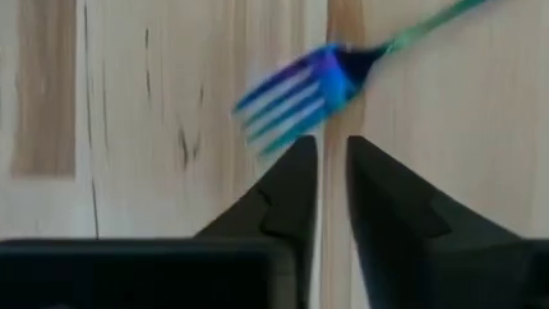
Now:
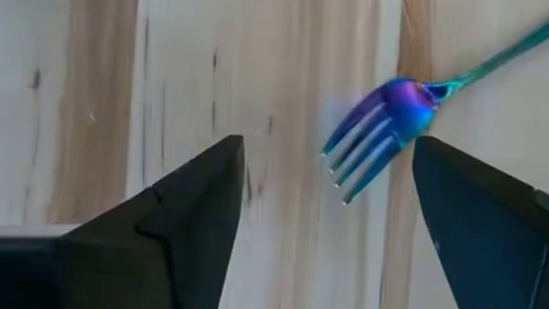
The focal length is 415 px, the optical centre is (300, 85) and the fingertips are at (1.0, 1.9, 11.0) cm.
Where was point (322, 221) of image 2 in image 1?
[256, 176]
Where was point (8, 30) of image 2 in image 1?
out of view
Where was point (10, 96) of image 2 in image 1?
out of view
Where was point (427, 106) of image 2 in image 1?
[356, 70]
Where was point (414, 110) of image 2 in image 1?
[344, 74]
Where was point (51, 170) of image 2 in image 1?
[13, 134]
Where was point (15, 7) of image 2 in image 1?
out of view
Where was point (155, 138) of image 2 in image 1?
[98, 108]
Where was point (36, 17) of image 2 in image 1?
out of view
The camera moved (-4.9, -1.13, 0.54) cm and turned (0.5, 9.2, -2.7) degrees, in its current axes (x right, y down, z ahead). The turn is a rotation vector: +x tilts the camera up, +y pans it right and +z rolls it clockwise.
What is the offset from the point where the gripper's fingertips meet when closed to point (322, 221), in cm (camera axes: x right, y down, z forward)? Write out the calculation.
In image 1: (256, 176)
Lens distortion: small
With the camera's turn undone = (256, 176) rotated by (-0.5, -9.2, 2.7) degrees = (182, 179)
Disparity in x = 182 - 322 = -140 px
Pixels from centre = 182 - 300 = -118 px
Depth = (focal length * move right - pixels from centre * move ahead) / disparity = (415 * (-4.9) - (-118) * 0.54) / (-140) = (-2033.5 - (-63.72)) / (-140) = -1969.78 / (-140) = 14.1 cm
Right of the camera = (x - centre x) * depth / focal length = (322 - 300) * 14.1 / 415 = 0.7 cm
Down from the camera = (y - centre y) * depth / focal length = (221 - 85) * 14.1 / 415 = 4.6 cm
Offset = (right, down, depth) - fingertips = (0.7, 4.6, 14.1) - (1.0, 1.9, 11.0) = (-0.3, 2.7, 3.1) cm
If I closed now, would that point be between the fingertips? no
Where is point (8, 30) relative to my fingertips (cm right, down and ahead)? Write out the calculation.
In image 1: out of view, so can't triangulate
Estimated depth: about 11.3 cm
Right of the camera = (x - centre x) * depth / focal length = (8 - 300) * 11.3 / 415 = -8.0 cm
Down from the camera = (y - centre y) * depth / focal length = (30 - 85) * 11.3 / 415 = -1.5 cm
Offset = (right, down, depth) - fingertips = (-8.0, -1.5, 11.3) - (1.0, 1.9, 11.0) = (-9.0, -3.4, 0.3) cm
If I closed now, would that point be between the fingertips? no
